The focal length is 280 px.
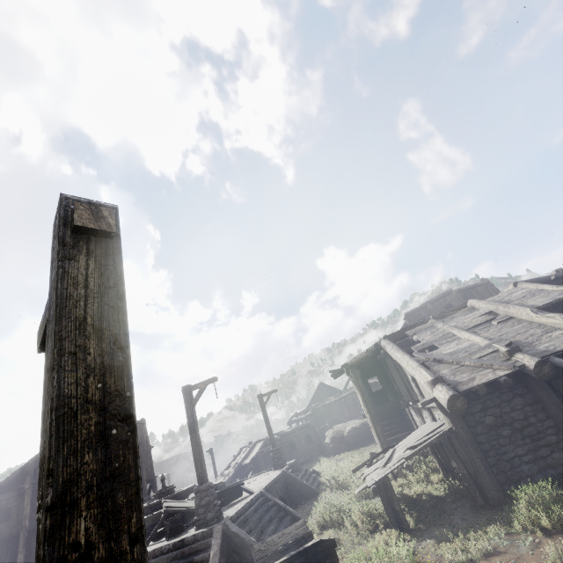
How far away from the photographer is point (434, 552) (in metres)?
6.32

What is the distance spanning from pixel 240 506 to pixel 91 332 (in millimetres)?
12222

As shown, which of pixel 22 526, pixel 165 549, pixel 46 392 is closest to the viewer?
pixel 46 392

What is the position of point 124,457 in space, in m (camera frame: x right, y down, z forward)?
(-0.60, 0.67, 1.08)

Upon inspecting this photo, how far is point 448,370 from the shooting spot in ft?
31.2

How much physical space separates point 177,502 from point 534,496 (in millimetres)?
12537

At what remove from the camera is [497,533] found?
6137 mm

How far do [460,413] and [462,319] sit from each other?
6048 millimetres

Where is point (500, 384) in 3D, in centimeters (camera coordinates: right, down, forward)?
(663, 314, 854)

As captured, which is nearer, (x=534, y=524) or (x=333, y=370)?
(x=534, y=524)

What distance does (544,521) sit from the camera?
562cm

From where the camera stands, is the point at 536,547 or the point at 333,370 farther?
the point at 333,370

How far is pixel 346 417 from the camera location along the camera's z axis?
3759 cm

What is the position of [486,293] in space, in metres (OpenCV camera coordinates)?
(17.18, 1.00, 23.64)

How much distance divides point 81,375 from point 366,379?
69.6ft

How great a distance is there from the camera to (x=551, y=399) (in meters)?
7.96

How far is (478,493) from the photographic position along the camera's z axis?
7.61 meters

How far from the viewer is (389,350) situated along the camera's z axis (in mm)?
13266

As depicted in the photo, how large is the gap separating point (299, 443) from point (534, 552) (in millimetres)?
28246

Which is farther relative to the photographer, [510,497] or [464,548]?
[510,497]

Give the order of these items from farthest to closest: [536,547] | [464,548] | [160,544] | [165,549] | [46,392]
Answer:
[160,544] > [165,549] > [464,548] > [536,547] > [46,392]

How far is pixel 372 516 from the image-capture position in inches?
348

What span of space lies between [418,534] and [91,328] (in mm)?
9675
